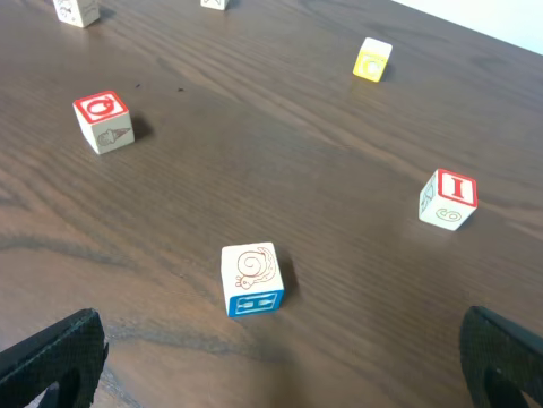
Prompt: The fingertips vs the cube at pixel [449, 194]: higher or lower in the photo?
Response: Lower

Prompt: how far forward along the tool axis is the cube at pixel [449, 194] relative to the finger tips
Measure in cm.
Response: 16.8 cm

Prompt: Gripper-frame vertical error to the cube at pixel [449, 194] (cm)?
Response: Down: 3.2 cm

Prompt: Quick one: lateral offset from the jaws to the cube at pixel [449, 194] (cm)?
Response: Right: 12.2 cm

